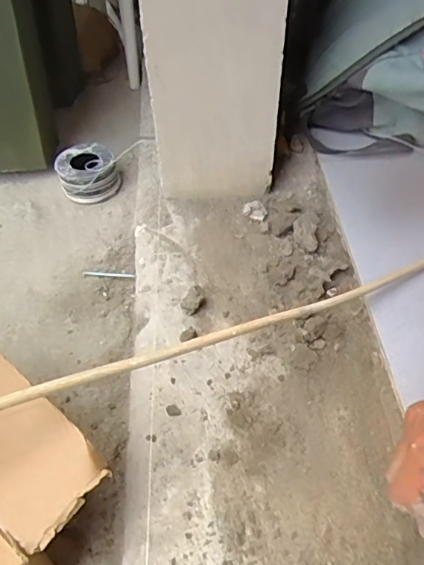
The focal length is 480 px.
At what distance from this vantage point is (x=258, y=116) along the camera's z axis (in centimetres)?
63.1

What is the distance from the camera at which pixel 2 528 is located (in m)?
0.33

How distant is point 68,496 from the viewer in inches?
13.04

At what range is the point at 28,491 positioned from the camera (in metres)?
0.34

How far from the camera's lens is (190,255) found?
599 mm

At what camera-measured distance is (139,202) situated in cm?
68.2

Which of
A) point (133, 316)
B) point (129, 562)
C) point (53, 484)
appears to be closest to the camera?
point (53, 484)

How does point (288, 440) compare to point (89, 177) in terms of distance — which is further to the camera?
point (89, 177)

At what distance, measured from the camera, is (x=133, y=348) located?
540 millimetres

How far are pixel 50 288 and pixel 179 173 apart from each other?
0.22 metres

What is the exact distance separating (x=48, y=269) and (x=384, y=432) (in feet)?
1.50

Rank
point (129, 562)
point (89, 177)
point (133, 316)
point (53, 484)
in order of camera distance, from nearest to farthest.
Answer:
1. point (53, 484)
2. point (129, 562)
3. point (133, 316)
4. point (89, 177)

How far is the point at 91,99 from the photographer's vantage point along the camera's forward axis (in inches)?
36.46

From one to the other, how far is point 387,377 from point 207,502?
20.9 cm

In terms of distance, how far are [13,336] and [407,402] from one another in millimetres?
438

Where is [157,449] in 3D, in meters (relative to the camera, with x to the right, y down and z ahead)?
(-0.050, 0.153, 0.428)

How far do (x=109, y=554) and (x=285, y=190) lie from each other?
490 millimetres

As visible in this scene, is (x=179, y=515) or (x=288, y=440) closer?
(x=179, y=515)

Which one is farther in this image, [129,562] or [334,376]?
[334,376]

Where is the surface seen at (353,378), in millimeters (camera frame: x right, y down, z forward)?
(143, 98, 478)

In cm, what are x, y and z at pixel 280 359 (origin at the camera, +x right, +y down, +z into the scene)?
(7.0, 8.0, 48.8)

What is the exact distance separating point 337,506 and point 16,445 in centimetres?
26.7

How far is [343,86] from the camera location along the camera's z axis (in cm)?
63.8
